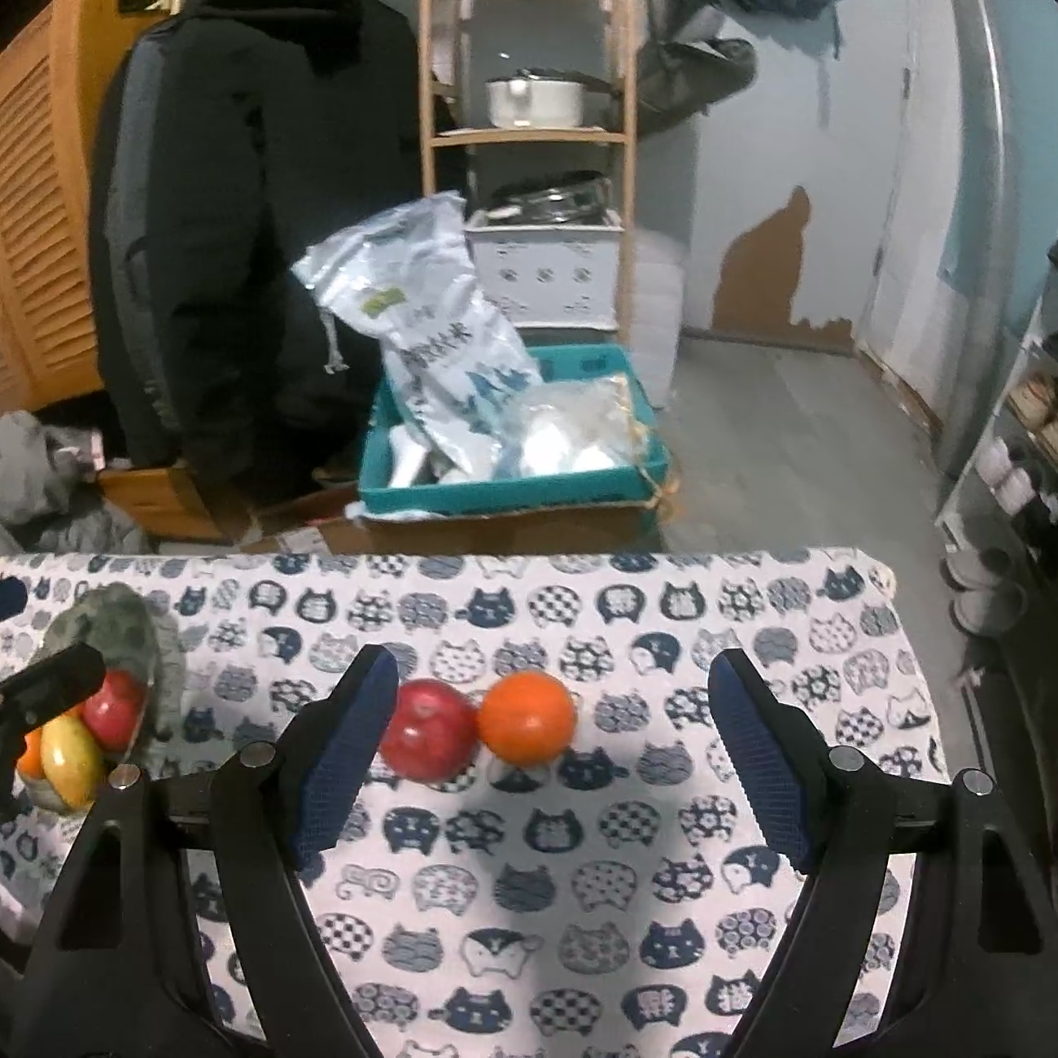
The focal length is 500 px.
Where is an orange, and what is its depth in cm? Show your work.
Pixel: (526, 717)
Edge pixels: (482, 701), (574, 737)
Size in the image = √((574 - 482)² + (737 - 701)²) = 99 px
Real size ≈ 6.4 cm
Distance from the camera = focal length · real size / size in the image = 500 · 6.4 / 99 = 32.3 cm
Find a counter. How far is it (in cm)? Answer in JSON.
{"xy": [737, 611], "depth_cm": 39.0}
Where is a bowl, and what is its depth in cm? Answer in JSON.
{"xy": [127, 631], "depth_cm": 37.6}
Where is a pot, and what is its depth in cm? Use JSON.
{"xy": [534, 100], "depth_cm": 52.3}
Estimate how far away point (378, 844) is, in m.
0.277
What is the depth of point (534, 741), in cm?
29.4
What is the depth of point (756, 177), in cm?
114.6
